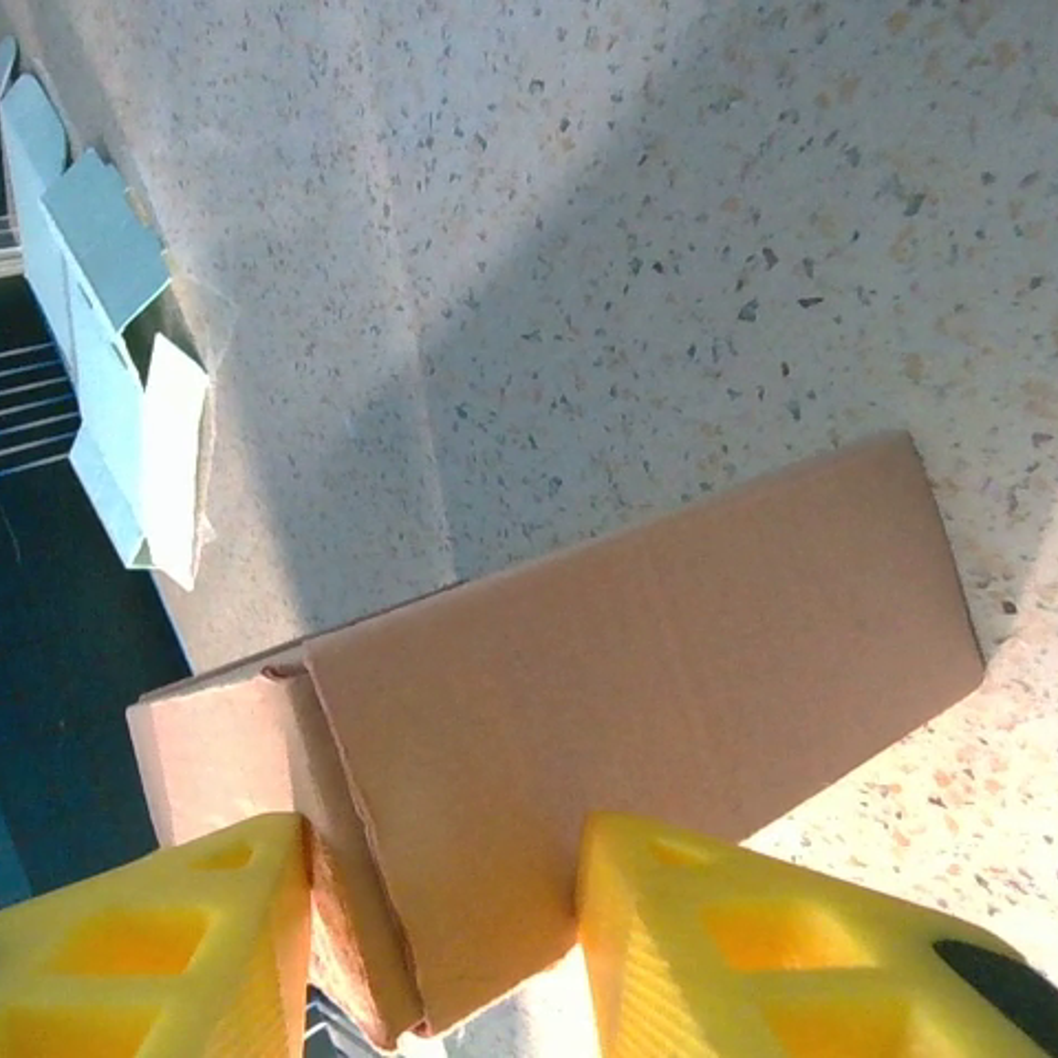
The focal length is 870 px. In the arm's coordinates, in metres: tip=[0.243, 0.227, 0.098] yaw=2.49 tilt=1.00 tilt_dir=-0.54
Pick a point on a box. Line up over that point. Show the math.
Box: at (691, 671)
Where the gripper would land: (482, 840)
Gap right in the picture: about -0.002 m
Gap up in the picture: about 0.007 m
Picture right, in the arm's axes = (cos(yaw), sin(yaw)) = (cos(2.49), sin(2.49)) = (-0.795, 0.606)
Picture up, in the arm's axes = (-sin(yaw), cos(yaw)) = (-0.606, -0.795)
Move = gap right * picture right + gap up * picture up = -0.002 * (-0.795, 0.606) + 0.007 * (-0.606, -0.795) = (-0.003, -0.007) m
Target = tip + move = (0.243, 0.227) + (-0.003, -0.007) = (0.240, 0.220) m
Distance to move = sqrt((-0.003)^2 + (-0.007)^2) = 0.008 m
Lined up already (within 0.02 m)? 0.008 < 0.02, so yes
